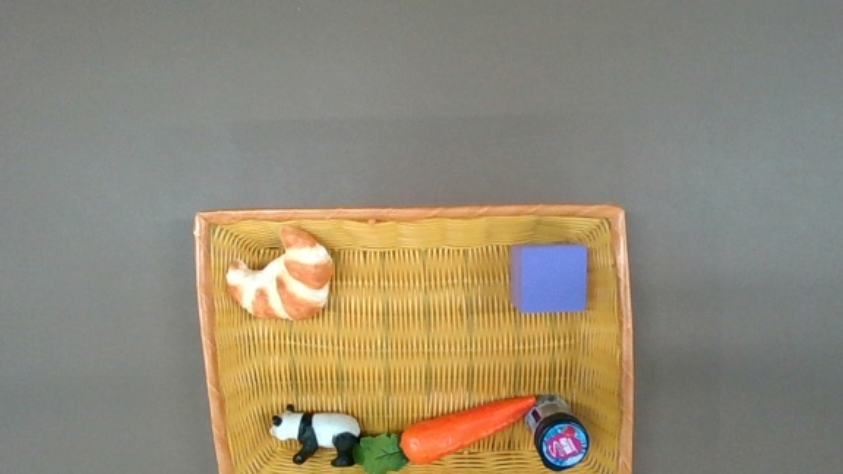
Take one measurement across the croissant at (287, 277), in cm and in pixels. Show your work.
Real span ≈ 9.8 cm
Opposite edges: (243, 308), (327, 251)
Span in pixels = √((327 - 243)² + (308 - 251)²) = 102 px
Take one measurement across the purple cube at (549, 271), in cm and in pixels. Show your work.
Real span ≈ 6.2 cm
Opposite edges: (549, 245), (549, 312)
Span in pixels = 312 - 245 = 67 px
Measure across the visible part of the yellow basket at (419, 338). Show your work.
Real span ≈ 39.8 cm
Opposite edges: (206, 359), (632, 352)
Span in pixels = √((632 - 206)² + (359 - 352)²) = 426 px
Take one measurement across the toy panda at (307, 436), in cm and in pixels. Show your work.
Real span ≈ 8.9 cm
Opposite edges: (269, 430), (356, 444)
Span in pixels = √((356 - 269)² + (444 - 430)²) = 88 px
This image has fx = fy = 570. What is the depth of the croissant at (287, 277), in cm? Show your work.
Depth = focal length × real span / span in pixels = 570 × 9.8 / 102 = 54.8 cm
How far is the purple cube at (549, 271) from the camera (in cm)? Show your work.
Depth = focal length × real span / span in pixels = 570 × 6.2 / 67 = 52.7 cm
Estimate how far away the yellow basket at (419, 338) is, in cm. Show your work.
Depth = focal length × real span / span in pixels = 570 × 39.8 / 426 = 53.3 cm
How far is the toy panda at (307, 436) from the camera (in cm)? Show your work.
Depth = focal length × real span / span in pixels = 570 × 8.9 / 88 = 57.6 cm
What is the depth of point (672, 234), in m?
0.585
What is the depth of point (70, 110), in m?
0.564
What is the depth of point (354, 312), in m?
0.585
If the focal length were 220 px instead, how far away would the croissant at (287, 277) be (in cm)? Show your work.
Depth = focal length × real span / span in pixels = 220 × 9.8 / 102 = 21.1 cm
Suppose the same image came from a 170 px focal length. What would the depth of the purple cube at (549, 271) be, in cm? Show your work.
Depth = focal length × real span / span in pixels = 170 × 6.2 / 67 = 15.7 cm
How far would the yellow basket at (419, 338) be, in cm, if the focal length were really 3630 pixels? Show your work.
Depth = focal length × real span / span in pixels = 3630 × 39.8 / 426 = 339.1 cm
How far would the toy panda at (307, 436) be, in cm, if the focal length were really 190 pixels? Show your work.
Depth = focal length × real span / span in pixels = 190 × 8.9 / 88 = 19.2 cm
